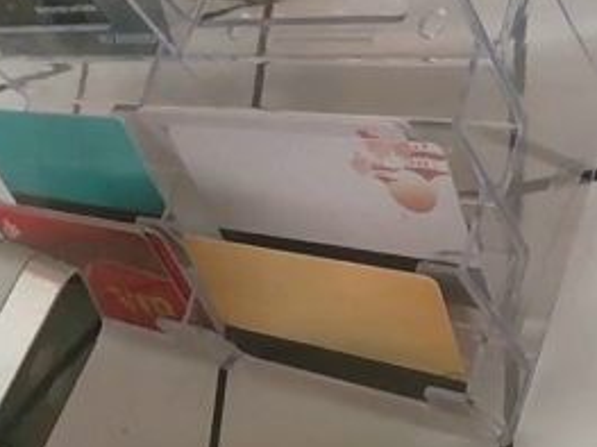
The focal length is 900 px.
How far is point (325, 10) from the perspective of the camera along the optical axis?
228 mm

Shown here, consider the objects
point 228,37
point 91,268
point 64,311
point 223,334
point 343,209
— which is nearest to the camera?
point 64,311

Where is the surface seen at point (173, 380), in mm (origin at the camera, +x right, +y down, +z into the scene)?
(-42, 54, 304)

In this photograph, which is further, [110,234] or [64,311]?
[110,234]

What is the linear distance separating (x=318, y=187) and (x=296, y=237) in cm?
2.3

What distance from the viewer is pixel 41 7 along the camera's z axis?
0.29 metres

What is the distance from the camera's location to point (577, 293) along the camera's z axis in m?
0.24

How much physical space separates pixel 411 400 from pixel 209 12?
0.12 m

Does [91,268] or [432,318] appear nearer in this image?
[432,318]

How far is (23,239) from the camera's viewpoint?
318 millimetres

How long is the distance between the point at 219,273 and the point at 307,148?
5.7cm

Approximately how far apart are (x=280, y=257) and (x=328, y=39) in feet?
0.18

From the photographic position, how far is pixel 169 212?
261 mm

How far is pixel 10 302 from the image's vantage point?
0.621 ft

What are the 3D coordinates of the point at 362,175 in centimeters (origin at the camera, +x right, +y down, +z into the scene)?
(1.5, -1.1, 21.1)

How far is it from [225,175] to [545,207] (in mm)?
85

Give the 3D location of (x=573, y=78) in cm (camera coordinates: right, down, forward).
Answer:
(7.8, -4.1, 25.5)

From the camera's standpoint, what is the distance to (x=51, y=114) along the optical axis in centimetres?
27.7

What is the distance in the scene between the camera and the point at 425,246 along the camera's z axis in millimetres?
213

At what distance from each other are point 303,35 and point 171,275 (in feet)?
0.28

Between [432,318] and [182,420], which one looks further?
[182,420]

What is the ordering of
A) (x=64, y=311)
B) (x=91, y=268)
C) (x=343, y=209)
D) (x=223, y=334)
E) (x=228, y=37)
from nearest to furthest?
(x=64, y=311), (x=343, y=209), (x=228, y=37), (x=223, y=334), (x=91, y=268)

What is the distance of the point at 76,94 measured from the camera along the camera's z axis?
0.28 m
